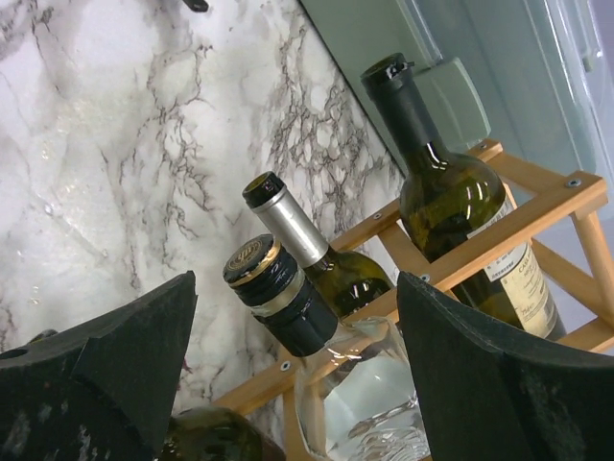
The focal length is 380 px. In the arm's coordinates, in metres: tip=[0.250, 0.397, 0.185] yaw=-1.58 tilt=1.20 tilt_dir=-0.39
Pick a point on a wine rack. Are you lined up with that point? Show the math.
Wine rack: at (574, 196)
Where the gripper would land if lowered straight down: (285, 283)
Gap right in the picture ≈ 0.151 m
Gap up in the picture ≈ 0.048 m
Picture right, in the arm's axes = (cos(yaw), sin(yaw)) = (cos(-1.58), sin(-1.58)) = (-0.009, -1.000)
Picture up, in the arm's axes = (-sin(yaw), cos(yaw)) = (1.000, -0.009)
Move = gap right × picture right + gap up × picture up = 0.151 × (-0.009, -1.000) + 0.048 × (1.000, -0.009) = (0.047, -0.151) m
Goal = tip + move = (0.250, 0.397) + (0.047, -0.151) = (0.297, 0.246) m
Distance to move = √(0.047² + (-0.151)²) = 0.158 m
Lined up (within 0.02 m)? 0.158 ≥ 0.02, so no
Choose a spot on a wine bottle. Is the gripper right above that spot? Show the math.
Wine bottle: at (453, 194)
Where the gripper would land if lowered straight down: (285, 283)
Gap right in the picture ≈ 0.134 m
Gap up in the picture ≈ 0.060 m
Picture right, in the arm's axes = (cos(yaw), sin(yaw)) = (cos(-1.58), sin(-1.58)) = (-0.009, -1.000)
Picture up, in the arm's axes = (-sin(yaw), cos(yaw)) = (1.000, -0.009)
Move = gap right × picture right + gap up × picture up = 0.134 × (-0.009, -1.000) + 0.060 × (1.000, -0.009) = (0.059, -0.135) m
Goal = tip + move = (0.250, 0.397) + (0.059, -0.135) = (0.309, 0.262) m
Distance to move = √(0.059² + (-0.135)²) = 0.147 m
Lined up (within 0.02 m)? 0.147 ≥ 0.02, so no
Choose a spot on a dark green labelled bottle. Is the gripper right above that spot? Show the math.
Dark green labelled bottle: at (209, 432)
Where the gripper would land if lowered straight down: (285, 283)
Gap right in the picture ≈ 0.010 m (as if seen from straight overhead; perspective puts the point's pixel left of the landing spot)
Gap up in the picture ≈ -0.078 m
Picture right, in the arm's axes = (cos(yaw), sin(yaw)) = (cos(-1.58), sin(-1.58)) = (-0.009, -1.000)
Picture up, in the arm's axes = (-sin(yaw), cos(yaw)) = (1.000, -0.009)
Move = gap right × picture right + gap up × picture up = 0.010 × (-0.009, -1.000) + (-0.078) × (1.000, -0.009) = (-0.078, -0.009) m
Goal = tip + move = (0.250, 0.397) + (-0.078, -0.009) = (0.172, 0.388) m
Distance to move = √((-0.078)² + (-0.009)²) = 0.079 m
Lined up (within 0.02 m)? 0.079 ≥ 0.02, so no
